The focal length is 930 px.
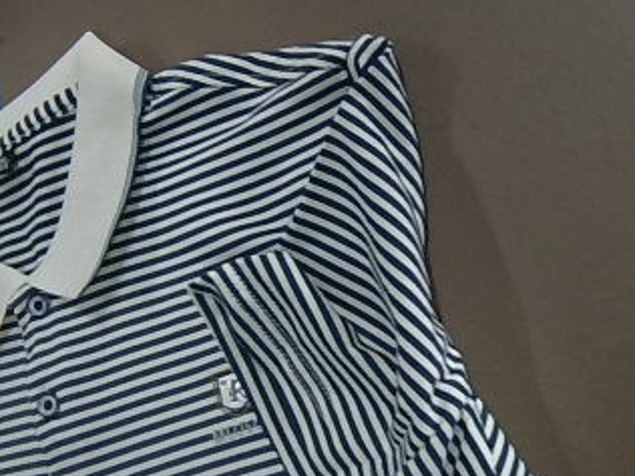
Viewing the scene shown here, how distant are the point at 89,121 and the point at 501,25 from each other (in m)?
0.206

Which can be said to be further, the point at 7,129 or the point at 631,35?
the point at 7,129

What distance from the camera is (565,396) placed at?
1.132 ft

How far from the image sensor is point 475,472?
337 millimetres

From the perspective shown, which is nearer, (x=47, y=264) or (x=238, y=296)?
(x=238, y=296)

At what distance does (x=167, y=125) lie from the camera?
0.452m

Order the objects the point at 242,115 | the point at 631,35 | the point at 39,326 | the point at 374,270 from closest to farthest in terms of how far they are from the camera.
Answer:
the point at 631,35, the point at 374,270, the point at 242,115, the point at 39,326

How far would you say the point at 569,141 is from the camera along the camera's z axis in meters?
0.360

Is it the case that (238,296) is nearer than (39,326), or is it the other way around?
(238,296)

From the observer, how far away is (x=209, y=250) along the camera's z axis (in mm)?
431

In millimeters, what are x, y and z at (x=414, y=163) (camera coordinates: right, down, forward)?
(40, -31, 386)

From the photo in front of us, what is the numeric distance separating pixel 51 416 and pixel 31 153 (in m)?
0.131

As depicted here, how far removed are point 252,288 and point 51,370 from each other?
0.123m

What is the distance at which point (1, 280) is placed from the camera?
48.4 cm

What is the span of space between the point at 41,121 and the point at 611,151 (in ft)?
0.924

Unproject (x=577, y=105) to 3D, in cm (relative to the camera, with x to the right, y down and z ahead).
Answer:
(10.3, -5.3, 36.0)

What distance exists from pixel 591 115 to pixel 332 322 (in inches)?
5.23

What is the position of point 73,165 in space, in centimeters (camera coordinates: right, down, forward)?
(-11.7, -3.5, 47.2)

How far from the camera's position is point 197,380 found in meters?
0.426

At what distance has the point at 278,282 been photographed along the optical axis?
0.390 metres

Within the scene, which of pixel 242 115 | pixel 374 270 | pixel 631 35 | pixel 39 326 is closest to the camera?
pixel 631 35

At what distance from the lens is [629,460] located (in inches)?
12.96

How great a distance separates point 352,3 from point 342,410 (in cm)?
18.0
